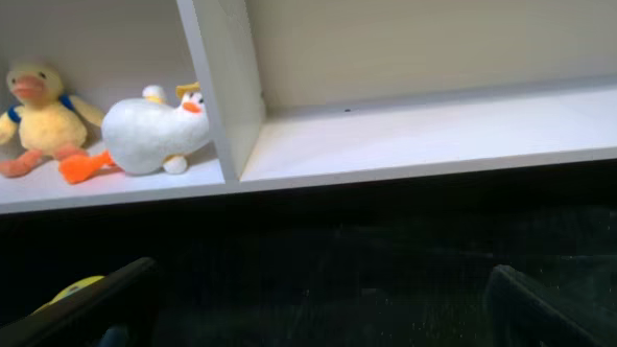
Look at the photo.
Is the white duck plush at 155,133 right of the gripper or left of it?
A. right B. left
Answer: B. left
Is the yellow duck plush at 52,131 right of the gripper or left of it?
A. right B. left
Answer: B. left
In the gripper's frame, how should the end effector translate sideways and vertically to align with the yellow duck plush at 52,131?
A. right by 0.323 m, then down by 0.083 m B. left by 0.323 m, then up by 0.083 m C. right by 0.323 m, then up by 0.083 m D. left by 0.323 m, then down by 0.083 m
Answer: D. left by 0.323 m, then down by 0.083 m
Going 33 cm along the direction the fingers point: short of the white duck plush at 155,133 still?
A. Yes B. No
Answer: B. No
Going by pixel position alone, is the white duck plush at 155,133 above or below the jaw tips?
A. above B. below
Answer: A. above
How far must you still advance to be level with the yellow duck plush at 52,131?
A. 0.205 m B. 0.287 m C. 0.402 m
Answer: B. 0.287 m
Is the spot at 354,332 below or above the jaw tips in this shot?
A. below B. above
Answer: A. below
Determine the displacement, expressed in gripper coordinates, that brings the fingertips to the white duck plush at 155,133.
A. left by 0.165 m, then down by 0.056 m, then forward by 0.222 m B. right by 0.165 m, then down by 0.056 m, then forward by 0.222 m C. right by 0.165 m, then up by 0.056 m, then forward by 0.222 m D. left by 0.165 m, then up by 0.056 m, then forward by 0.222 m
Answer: A. left by 0.165 m, then down by 0.056 m, then forward by 0.222 m
